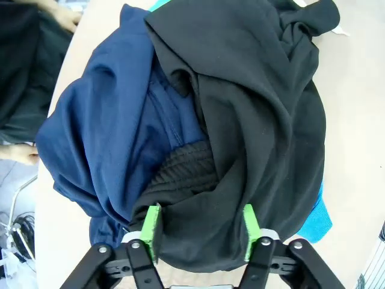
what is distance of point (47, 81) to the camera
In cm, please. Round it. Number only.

43

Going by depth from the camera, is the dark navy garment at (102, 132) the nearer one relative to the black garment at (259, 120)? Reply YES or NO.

NO

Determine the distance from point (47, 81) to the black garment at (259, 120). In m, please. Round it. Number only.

0.50

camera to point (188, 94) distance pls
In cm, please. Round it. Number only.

17

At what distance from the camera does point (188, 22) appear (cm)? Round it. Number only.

14

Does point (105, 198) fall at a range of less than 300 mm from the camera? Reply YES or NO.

YES

